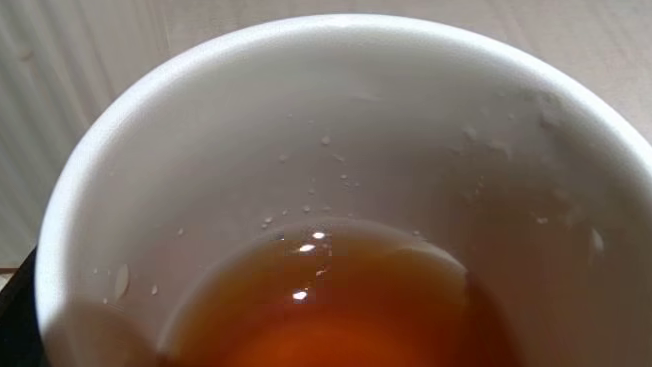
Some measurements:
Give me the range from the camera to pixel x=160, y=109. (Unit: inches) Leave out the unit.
3.8
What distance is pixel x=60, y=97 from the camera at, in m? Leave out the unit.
0.138
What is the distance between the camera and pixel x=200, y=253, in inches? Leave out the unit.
4.8
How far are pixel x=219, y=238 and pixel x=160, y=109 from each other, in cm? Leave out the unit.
3.5
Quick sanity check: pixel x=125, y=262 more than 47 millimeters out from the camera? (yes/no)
yes
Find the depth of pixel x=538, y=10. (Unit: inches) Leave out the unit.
10.6
